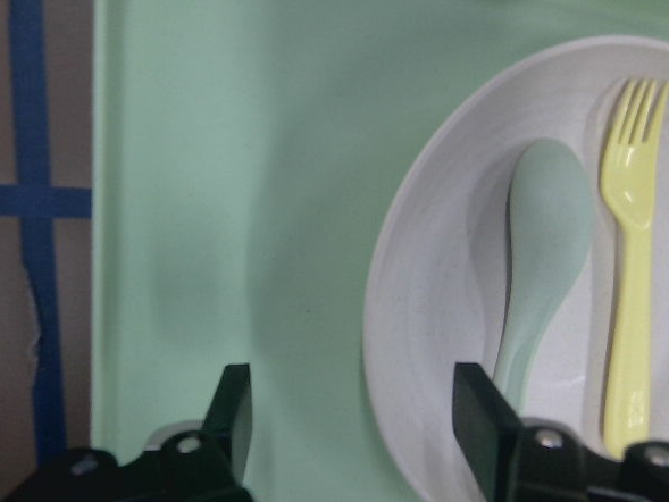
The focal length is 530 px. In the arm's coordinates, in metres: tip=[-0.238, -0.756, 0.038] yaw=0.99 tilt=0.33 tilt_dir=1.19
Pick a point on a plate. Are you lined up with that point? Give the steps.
Plate: pixel (437, 275)
Where the gripper would land: (324, 368)
Error right in the image ~ 0.042 m
Error up in the image ~ 0.031 m
Image right, in the arm's axes = (cos(yaw), sin(yaw)) = (cos(0.99), sin(0.99)) = (0.549, 0.836)
Image up, in the arm's axes = (-sin(yaw), cos(yaw)) = (-0.836, 0.549)
Move = error right * image right + error up * image up = 0.042 * (0.549, 0.836) + 0.031 * (-0.836, 0.549) = (-0.003, 0.052) m
New position = tip + move = (-0.238, -0.756) + (-0.003, 0.052) = (-0.241, -0.704) m
Distance to move = sqrt((-0.003)**2 + 0.052**2) = 0.052 m
Lined up (within 0.02 m)? 0.052 >= 0.02, so no
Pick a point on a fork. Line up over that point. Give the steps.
Fork: pixel (632, 144)
Where the gripper would land: (324, 368)
Error right in the image ~ 0.117 m
Error up in the image ~ 0.077 m
Image right, in the arm's axes = (cos(yaw), sin(yaw)) = (cos(0.99), sin(0.99)) = (0.549, 0.836)
Image up, in the arm's axes = (-sin(yaw), cos(yaw)) = (-0.836, 0.549)
Move = error right * image right + error up * image up = 0.117 * (0.549, 0.836) + 0.077 * (-0.836, 0.549) = (0.000, 0.140) m
New position = tip + move = (-0.238, -0.756) + (0.000, 0.140) = (-0.238, -0.616) m
Distance to move = sqrt(0.000**2 + 0.140**2) = 0.140 m
Lined up before moving (within 0.02 m)? 0.140 >= 0.02, so no
